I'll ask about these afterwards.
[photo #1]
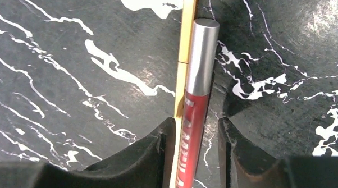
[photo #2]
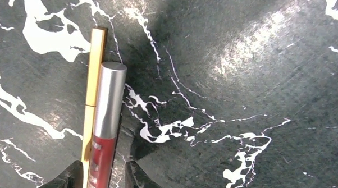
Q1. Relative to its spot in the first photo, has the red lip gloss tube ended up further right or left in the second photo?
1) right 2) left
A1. 2) left

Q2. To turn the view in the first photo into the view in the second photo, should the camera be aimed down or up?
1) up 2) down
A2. 1) up

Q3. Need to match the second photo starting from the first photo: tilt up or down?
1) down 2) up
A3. 2) up

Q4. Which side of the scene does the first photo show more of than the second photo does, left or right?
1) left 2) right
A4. 1) left

